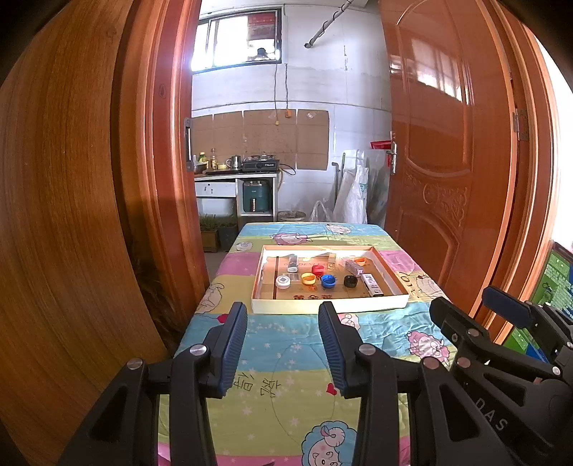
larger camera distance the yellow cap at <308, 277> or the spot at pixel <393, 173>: The spot at pixel <393, 173>
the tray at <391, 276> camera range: 44.8 centimetres
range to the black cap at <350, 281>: 45.2 centimetres
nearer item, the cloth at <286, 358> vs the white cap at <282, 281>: The cloth
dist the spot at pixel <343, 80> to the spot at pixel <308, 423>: 263.9 centimetres
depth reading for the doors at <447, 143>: 60.0 centimetres
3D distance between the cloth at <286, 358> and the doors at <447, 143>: 90.2 centimetres
